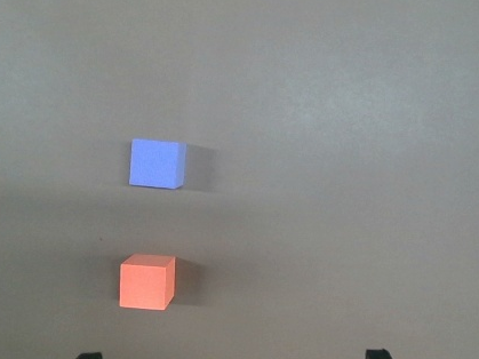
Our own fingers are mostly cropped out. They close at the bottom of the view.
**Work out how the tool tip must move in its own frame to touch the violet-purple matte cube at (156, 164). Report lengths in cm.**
Move 12.5 cm left, 5.5 cm up and 41.8 cm forward.

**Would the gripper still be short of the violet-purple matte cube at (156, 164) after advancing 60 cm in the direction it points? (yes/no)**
No.

